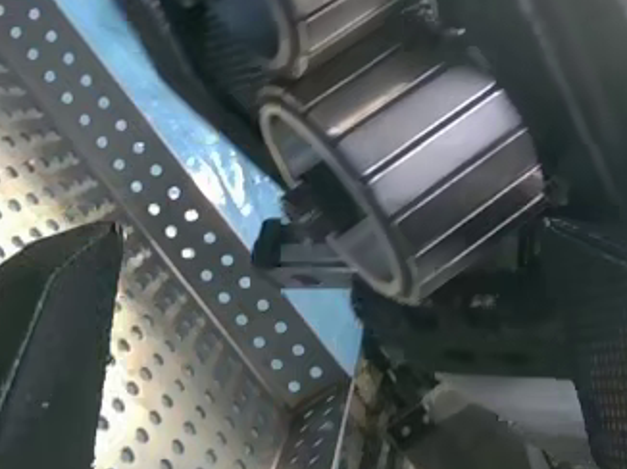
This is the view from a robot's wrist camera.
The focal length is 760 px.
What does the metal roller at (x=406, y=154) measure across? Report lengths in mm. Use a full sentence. To grasp the metal roller at (x=406, y=154), the gripper must open about 28 millimeters.
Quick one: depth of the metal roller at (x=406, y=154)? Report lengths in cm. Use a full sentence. The metal roller at (x=406, y=154) lies at roughly 8.9 centimeters from the camera.
